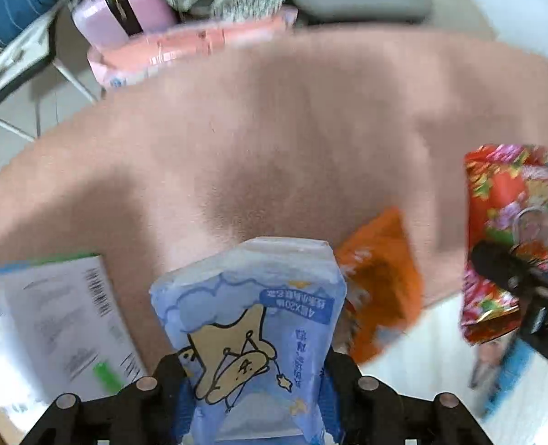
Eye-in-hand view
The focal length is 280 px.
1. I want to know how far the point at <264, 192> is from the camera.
About 16.9cm
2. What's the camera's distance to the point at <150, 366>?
About 15.8cm
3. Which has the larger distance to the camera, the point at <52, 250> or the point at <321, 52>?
The point at <321, 52>
